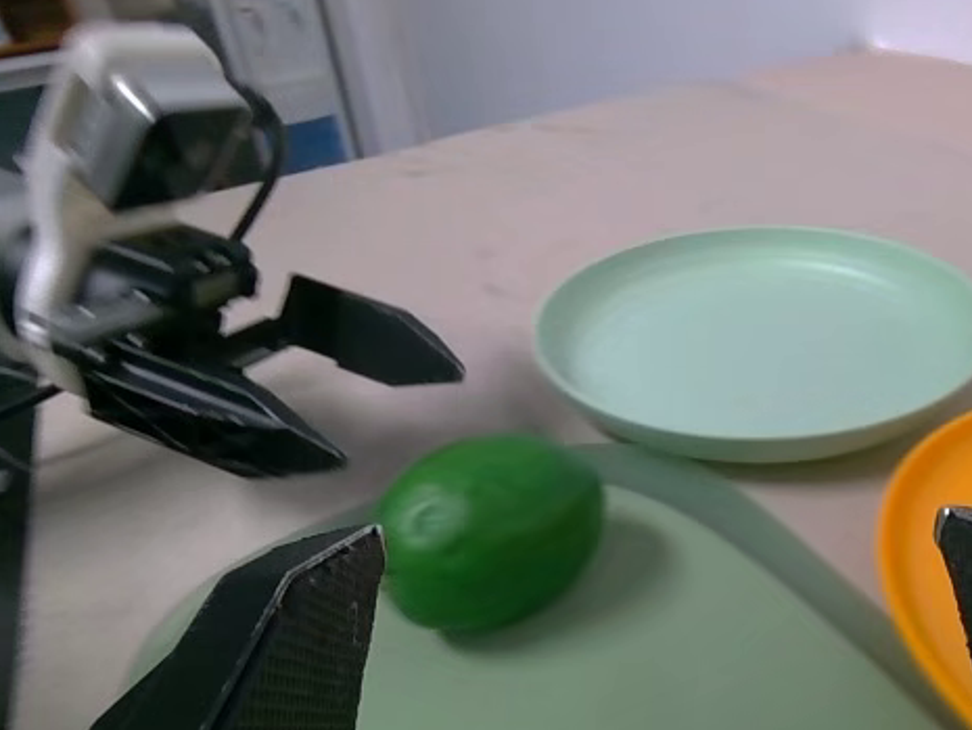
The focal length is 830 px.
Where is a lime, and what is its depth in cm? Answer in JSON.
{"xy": [492, 532], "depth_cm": 22.4}
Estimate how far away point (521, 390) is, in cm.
37.9
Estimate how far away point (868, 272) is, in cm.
40.6
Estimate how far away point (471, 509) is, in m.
0.22
